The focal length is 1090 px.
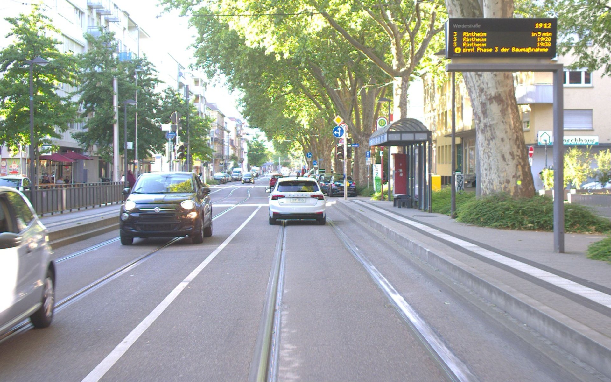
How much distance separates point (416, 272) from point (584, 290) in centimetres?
545

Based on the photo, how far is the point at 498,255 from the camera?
16003 millimetres

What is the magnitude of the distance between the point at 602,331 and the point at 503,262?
651 cm

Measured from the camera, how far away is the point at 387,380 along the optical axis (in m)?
8.13

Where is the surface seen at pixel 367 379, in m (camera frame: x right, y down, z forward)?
(0.48, 1.44, 8.20)

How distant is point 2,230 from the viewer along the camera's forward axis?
30.5 ft

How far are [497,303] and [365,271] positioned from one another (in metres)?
5.68

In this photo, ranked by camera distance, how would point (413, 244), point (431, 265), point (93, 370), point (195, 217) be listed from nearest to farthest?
point (93, 370) < point (431, 265) < point (413, 244) < point (195, 217)

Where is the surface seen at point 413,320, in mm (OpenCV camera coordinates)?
(1167, 1404, 11582)

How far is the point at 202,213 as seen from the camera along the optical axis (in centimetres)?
2370

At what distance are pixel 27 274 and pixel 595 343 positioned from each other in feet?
16.0

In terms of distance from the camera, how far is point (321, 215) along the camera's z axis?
3209cm

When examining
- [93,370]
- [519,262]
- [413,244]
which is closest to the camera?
[93,370]

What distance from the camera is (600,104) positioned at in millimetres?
70759

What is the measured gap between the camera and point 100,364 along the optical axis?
28.4 ft

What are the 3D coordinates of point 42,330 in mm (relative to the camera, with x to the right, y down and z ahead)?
(-2580, 1404, 10779)

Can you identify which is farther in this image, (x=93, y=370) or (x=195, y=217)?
(x=195, y=217)

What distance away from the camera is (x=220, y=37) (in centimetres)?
7018

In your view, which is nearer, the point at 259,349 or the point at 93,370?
the point at 93,370

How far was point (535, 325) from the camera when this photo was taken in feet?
32.1

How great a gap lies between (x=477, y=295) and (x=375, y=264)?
6088 mm

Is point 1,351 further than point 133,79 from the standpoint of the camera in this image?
No

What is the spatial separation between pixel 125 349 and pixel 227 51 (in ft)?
202
